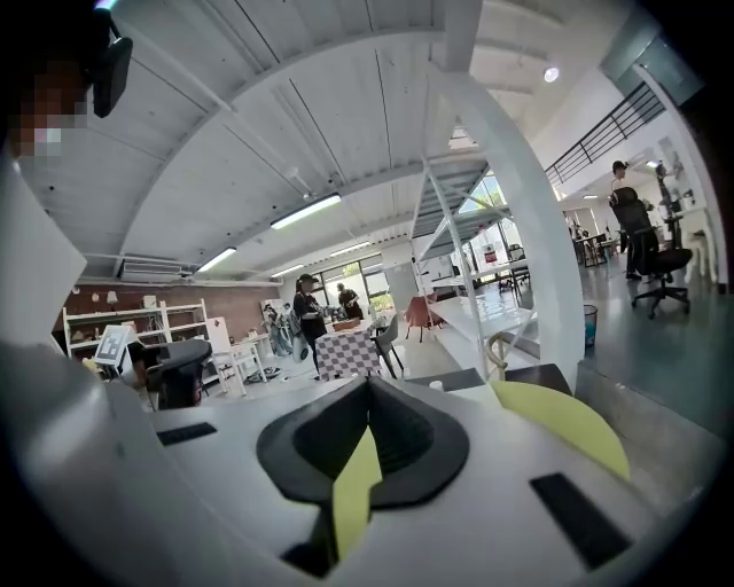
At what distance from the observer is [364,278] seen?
183.30 inches

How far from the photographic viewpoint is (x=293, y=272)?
4.581m

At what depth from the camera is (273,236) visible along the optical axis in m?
3.520

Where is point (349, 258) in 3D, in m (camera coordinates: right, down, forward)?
(-0.548, -0.912, 4.713)

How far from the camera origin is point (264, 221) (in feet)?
9.283

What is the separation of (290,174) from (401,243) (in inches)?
142.21

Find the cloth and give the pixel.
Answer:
(562, 425)

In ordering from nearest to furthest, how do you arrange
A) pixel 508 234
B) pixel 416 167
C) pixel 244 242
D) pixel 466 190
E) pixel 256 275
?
1. pixel 466 190
2. pixel 416 167
3. pixel 244 242
4. pixel 256 275
5. pixel 508 234

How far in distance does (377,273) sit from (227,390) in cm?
439.7

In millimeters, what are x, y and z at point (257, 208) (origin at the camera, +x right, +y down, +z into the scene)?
(-1854, -1388, 2421)

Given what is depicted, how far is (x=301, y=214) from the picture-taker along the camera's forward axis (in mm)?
2451

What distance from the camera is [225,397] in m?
2.239

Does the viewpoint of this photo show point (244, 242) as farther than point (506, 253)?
No

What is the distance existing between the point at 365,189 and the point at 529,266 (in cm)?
247.2

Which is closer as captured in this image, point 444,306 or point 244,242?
point 444,306

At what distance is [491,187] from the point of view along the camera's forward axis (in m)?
4.971

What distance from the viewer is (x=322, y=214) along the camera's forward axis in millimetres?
3321

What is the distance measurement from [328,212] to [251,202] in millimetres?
1494
